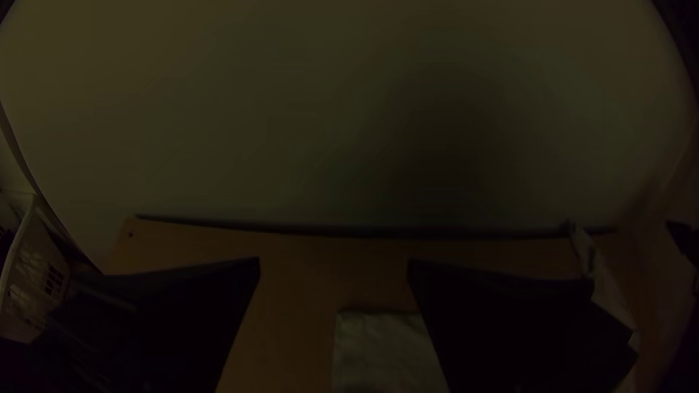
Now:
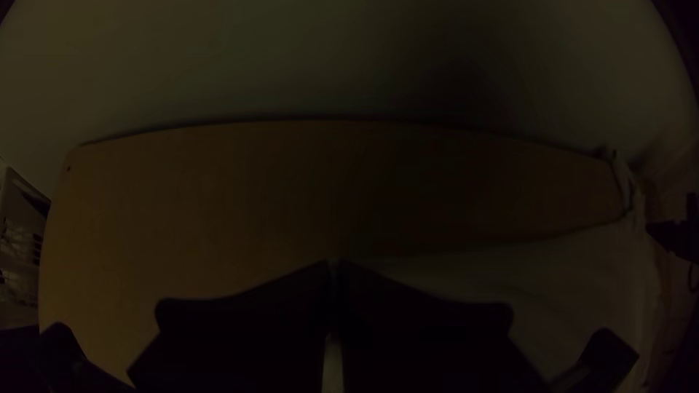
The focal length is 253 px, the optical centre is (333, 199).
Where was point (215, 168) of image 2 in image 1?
[275, 265]
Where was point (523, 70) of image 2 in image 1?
[480, 192]
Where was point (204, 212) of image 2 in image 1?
[270, 292]
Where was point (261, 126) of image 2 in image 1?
[305, 239]
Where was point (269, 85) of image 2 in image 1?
[309, 211]
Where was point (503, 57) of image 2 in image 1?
[465, 188]
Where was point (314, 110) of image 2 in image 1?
[338, 229]
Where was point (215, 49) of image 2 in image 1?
[277, 184]
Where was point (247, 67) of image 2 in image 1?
[296, 198]
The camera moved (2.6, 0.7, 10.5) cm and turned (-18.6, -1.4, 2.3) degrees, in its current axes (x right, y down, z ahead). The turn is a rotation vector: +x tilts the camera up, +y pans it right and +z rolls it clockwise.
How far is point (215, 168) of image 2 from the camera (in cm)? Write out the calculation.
Same point in image 1: (275, 265)
Lens distortion: too large to triangulate
Depth ~ 15.3 cm
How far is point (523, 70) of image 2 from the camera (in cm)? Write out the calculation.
Same point in image 1: (480, 192)
Lens distortion: too large to triangulate
Depth ~ 14.4 cm
